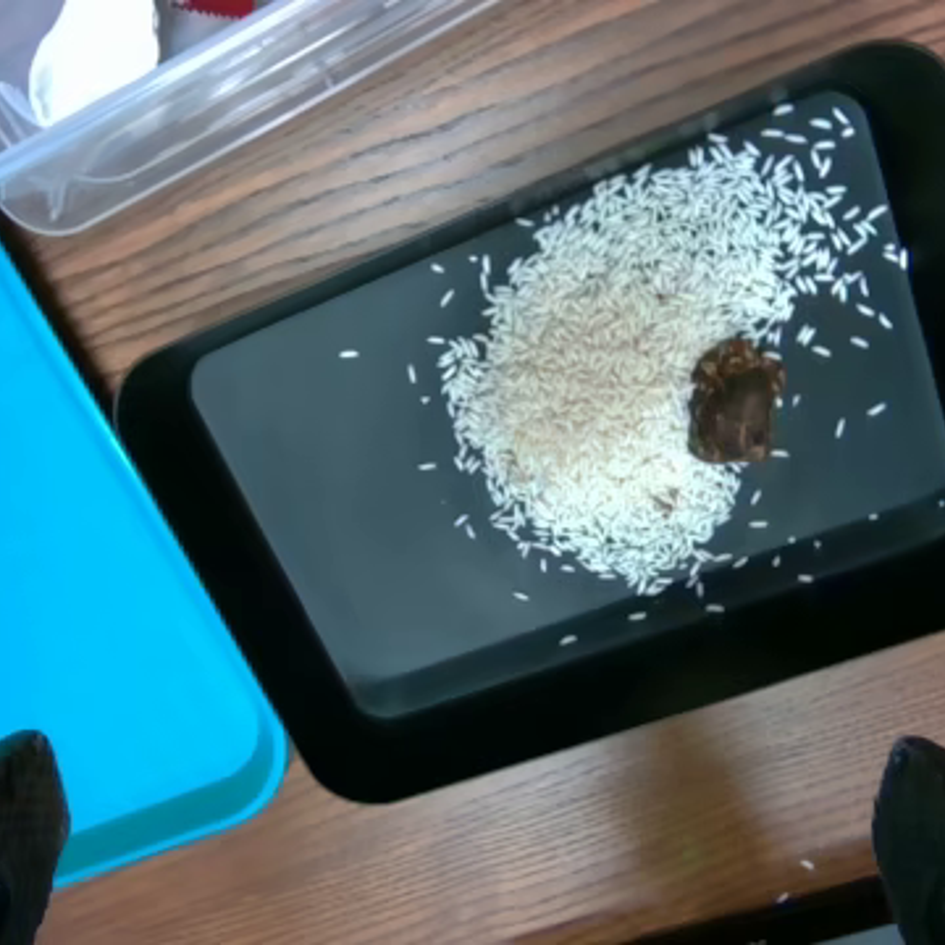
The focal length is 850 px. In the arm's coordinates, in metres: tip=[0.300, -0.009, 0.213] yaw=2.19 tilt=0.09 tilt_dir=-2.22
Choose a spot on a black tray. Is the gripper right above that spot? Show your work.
Black tray: pixel (439, 678)
Going straight down, the gripper lands at: (485, 357)
Offset right in the image ≈ -0.018 m
Offset up in the image ≈ -0.135 m
Image right, in the arm's axes = (cos(yaw), sin(yaw)) = (cos(2.19), sin(2.19)) = (-0.580, 0.814)
Image up, in the arm's axes = (-sin(yaw), cos(yaw)) = (-0.814, -0.580)
Move = offset right × image right + offset up × image up = -0.018 × (-0.580, 0.814) + (-0.135) × (-0.814, -0.580) = (0.120, 0.064) m
New position = tip + move = (0.300, -0.009) + (0.120, 0.064) = (0.420, 0.055) m
Distance to move = √(0.120² + 0.064²) = 0.136 m
Lined up (within 0.02 m)? 0.136 ≥ 0.02, so no
